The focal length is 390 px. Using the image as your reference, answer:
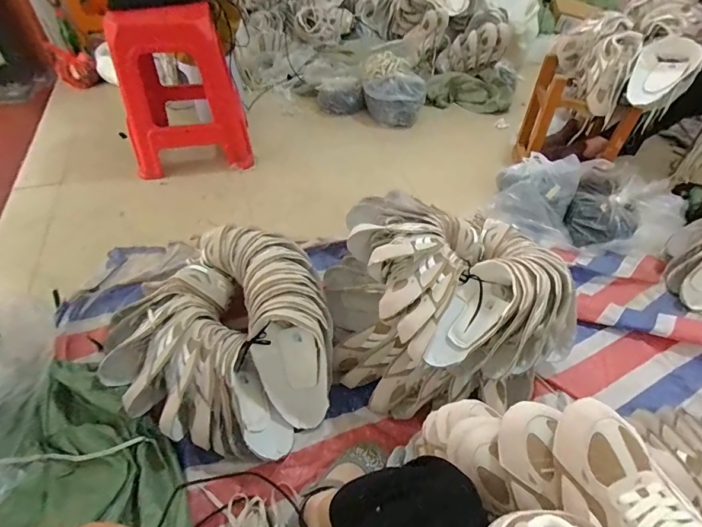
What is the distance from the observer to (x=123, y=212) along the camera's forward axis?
1281 millimetres

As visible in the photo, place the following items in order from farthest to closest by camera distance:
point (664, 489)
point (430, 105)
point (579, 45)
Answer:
point (430, 105) > point (579, 45) > point (664, 489)

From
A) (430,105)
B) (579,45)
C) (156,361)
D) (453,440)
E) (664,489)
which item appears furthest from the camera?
(430,105)

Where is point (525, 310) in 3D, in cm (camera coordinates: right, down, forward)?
(32.8, 8.9, 72.4)

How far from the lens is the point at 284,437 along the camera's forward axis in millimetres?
788

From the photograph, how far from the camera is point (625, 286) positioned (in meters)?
1.108

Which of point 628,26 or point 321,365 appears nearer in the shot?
point 321,365

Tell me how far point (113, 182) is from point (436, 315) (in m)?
1.110

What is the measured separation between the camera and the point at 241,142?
1438 millimetres

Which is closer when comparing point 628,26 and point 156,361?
point 156,361

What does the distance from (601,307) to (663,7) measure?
3.094ft

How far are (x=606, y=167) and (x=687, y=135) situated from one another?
0.662 m

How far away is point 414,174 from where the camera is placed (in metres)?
1.519

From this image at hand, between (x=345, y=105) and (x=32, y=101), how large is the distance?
4.652 ft

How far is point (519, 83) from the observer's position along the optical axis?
2002 mm

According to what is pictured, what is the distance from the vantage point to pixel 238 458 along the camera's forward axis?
744 millimetres

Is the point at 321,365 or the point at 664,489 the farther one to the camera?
the point at 321,365

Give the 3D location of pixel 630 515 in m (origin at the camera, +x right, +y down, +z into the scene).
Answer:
(0.269, 0.242, 0.364)

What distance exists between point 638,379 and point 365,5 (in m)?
2.256

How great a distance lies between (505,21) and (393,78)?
0.656m

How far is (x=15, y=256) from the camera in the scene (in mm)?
1221

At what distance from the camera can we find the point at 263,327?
825 millimetres

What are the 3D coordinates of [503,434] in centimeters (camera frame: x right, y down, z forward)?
(18.7, 21.0, 47.4)
